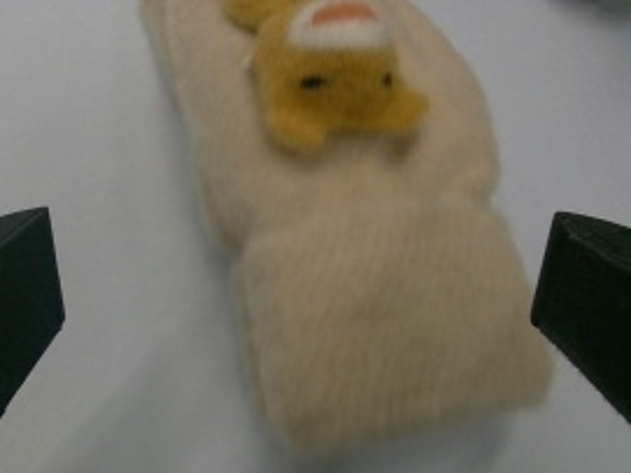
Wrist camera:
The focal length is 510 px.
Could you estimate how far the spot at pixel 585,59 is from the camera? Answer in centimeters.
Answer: The depth is 22.8cm.
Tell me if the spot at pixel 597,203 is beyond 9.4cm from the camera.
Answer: yes
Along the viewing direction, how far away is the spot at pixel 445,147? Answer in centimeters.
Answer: 16.1cm or so.
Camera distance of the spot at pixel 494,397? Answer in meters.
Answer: Estimated at 0.136m.
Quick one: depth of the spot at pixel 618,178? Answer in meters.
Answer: Looks like 0.202m.
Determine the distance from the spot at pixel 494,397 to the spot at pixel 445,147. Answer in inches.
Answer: ~2.9in
